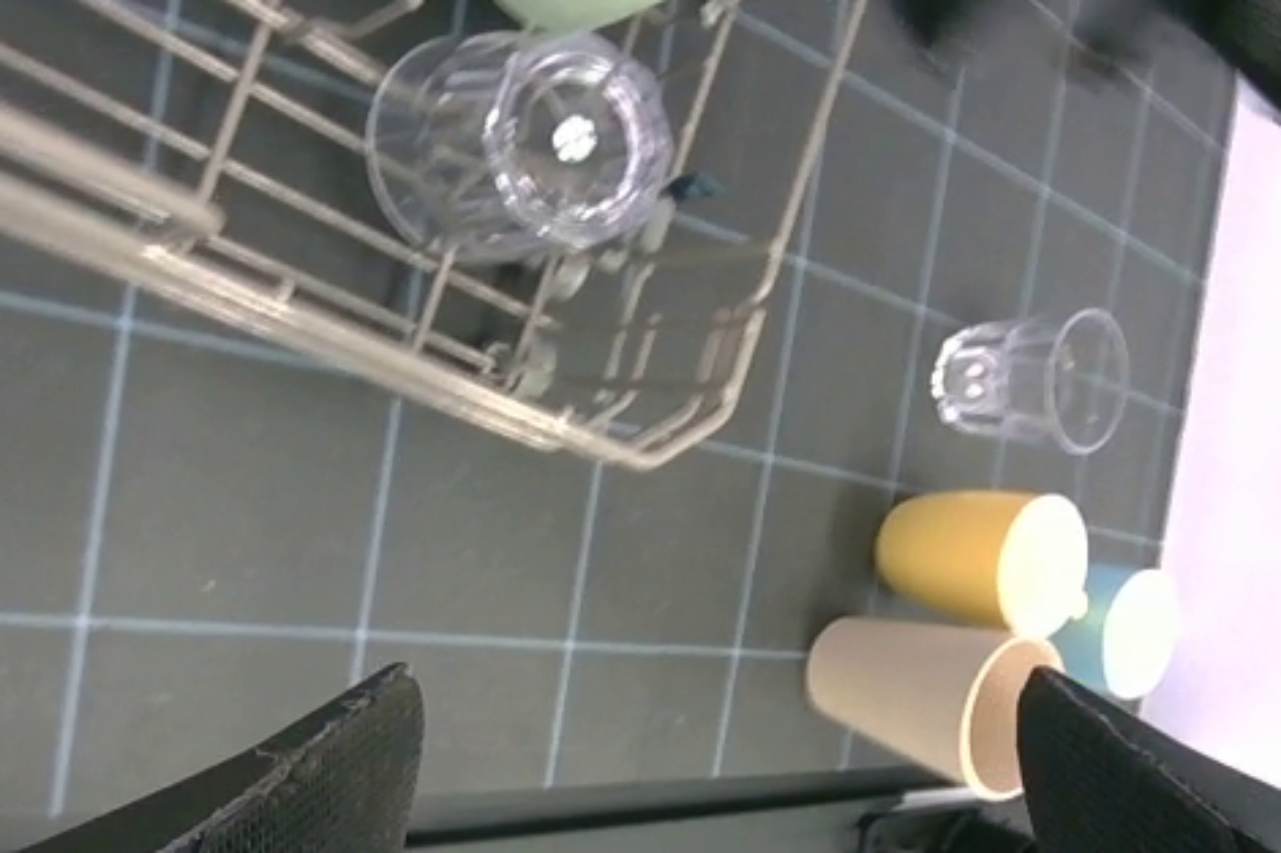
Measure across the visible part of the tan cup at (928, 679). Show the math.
Real size ≈ 7.1 cm
Edge pixels: (905, 755), (945, 627)
Apparent size = √((945 − 905)² + (755 − 627)²) = 134 px
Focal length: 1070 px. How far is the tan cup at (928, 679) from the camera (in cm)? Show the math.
Depth = focal length × real size / apparent size = 1070 × 7.1 / 134 = 56.7 cm
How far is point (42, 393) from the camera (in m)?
0.366
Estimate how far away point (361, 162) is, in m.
0.421
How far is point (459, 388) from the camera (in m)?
0.300
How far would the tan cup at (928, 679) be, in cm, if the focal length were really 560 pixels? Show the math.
Depth = focal length × real size / apparent size = 560 × 7.1 / 134 = 29.7 cm
